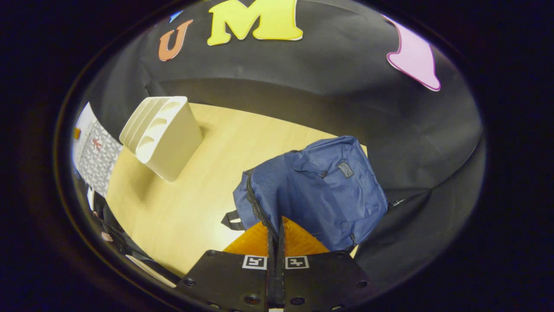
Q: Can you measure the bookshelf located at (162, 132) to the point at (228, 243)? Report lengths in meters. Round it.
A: 0.35 metres
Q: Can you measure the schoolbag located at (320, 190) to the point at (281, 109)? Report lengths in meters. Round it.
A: 0.32 metres
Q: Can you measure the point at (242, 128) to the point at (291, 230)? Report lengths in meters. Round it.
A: 0.43 metres
